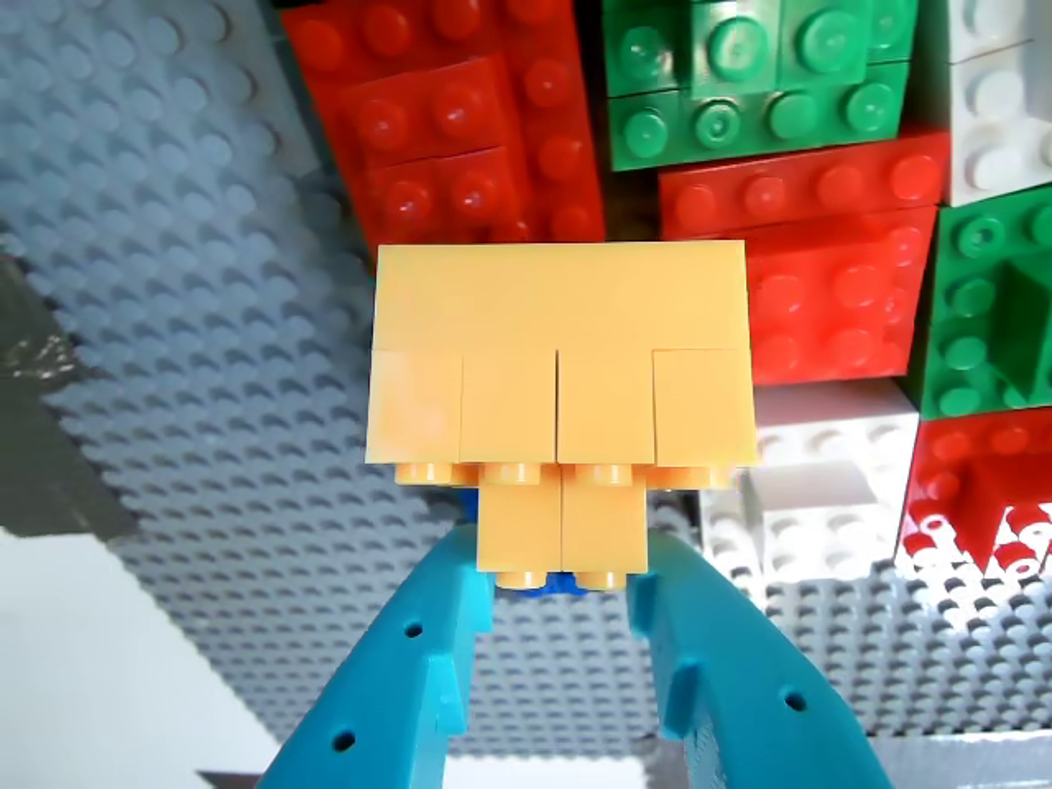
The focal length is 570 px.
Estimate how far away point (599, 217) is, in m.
0.068
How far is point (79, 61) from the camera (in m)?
0.082
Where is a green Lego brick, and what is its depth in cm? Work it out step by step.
Location: (666, 127)
Endpoints: (612, 135), (901, 99)
Size in pixels = sqrt((901 - 612)^2 + (135 - 99)^2) = 291 px
Real size: about 3.0 cm
Distance = focal length * real size / size in pixels = 570 * 3.0 / 291 = 5.9 cm
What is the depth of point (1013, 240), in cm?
6.7
